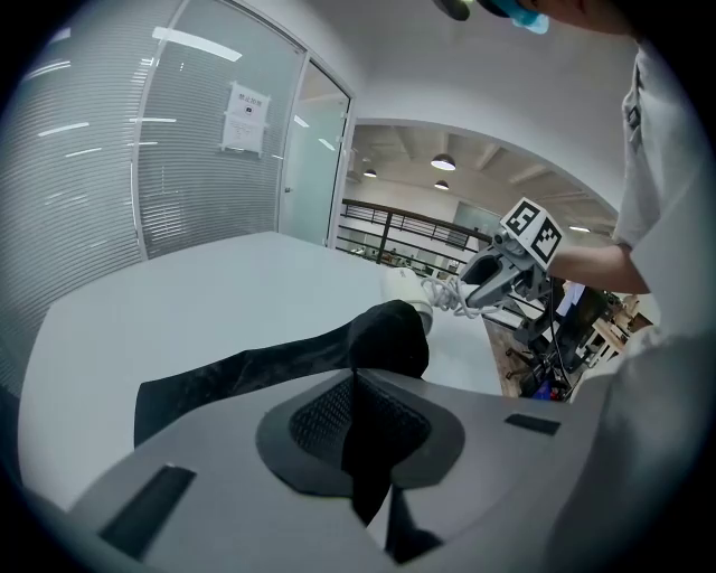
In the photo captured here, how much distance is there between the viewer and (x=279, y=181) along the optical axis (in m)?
1.165

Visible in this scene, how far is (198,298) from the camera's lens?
0.275 metres

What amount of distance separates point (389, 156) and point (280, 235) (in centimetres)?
497.9

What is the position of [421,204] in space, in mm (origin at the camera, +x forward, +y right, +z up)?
(4583, 1934, 2483)

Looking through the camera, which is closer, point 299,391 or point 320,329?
point 299,391

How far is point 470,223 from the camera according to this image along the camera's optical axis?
4.498 meters

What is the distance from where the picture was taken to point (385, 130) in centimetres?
356.5

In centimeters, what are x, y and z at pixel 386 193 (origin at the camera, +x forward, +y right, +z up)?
(467.6, 90.6, 284.2)

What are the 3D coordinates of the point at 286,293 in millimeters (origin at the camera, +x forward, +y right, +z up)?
(354, -152, -14)

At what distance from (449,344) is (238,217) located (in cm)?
135.4

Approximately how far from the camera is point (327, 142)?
5.236 feet

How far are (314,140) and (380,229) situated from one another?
147.4 cm

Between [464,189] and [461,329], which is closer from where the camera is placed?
[461,329]

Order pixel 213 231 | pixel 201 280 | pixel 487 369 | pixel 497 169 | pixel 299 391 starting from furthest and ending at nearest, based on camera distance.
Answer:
pixel 497 169 > pixel 213 231 > pixel 201 280 > pixel 487 369 > pixel 299 391

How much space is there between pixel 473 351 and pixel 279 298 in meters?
0.401

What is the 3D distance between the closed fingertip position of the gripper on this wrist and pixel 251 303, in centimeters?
28.8

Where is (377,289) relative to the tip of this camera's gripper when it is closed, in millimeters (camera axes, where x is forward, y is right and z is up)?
(332, 48, 48)

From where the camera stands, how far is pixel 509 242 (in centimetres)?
22.1

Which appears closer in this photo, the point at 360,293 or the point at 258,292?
the point at 258,292

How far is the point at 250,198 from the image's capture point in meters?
1.006

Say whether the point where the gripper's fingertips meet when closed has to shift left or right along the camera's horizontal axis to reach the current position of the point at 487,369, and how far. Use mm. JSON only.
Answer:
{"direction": "right", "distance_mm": 221}

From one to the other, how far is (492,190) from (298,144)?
17.354 ft

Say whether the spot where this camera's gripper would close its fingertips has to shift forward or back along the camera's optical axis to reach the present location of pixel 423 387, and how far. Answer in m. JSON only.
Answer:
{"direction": "back", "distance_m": 0.035}

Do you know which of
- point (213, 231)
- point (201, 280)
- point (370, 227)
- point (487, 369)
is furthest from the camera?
point (370, 227)

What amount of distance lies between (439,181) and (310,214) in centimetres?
413.4

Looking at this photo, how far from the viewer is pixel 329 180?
1904mm

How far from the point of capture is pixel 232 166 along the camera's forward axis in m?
0.783
